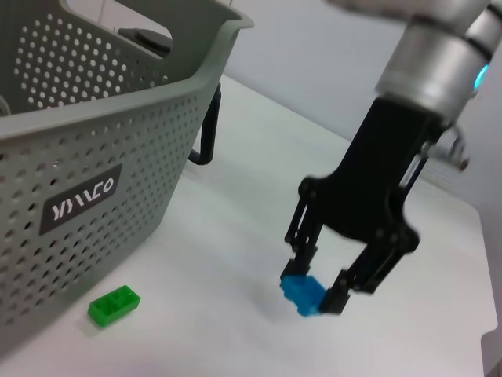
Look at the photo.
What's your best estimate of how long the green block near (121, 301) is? 1.3 inches
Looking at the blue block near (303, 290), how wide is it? 1.3 inches
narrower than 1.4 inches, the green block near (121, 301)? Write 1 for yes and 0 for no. 1
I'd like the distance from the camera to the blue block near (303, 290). 14.0 inches
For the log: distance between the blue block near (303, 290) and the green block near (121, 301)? 5.1 inches
